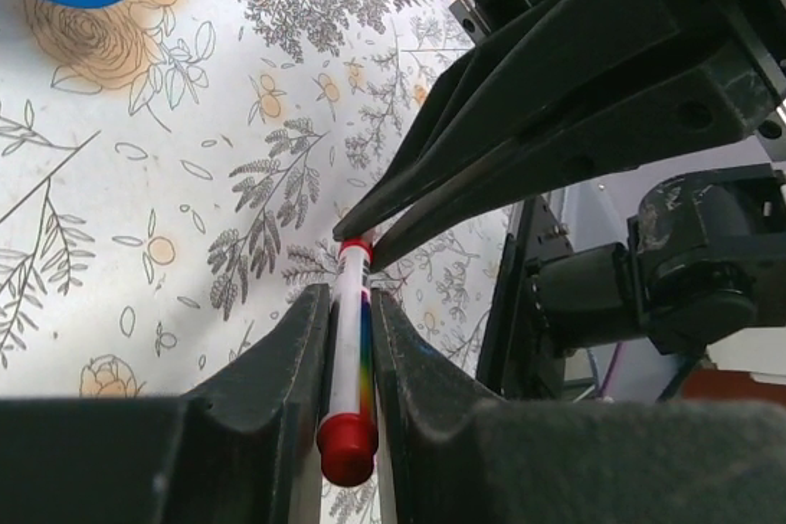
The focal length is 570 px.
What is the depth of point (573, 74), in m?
0.140
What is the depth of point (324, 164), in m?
0.255
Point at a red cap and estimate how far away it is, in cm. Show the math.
Pixel: (346, 439)
Edge pixels: (347, 413), (347, 485)
Size in the image = 485 - 413 = 72 px
Real size: about 1.1 cm
Depth = focal length * real size / size in the image = 570 * 1.1 / 72 = 8.7 cm
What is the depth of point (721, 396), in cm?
57.7
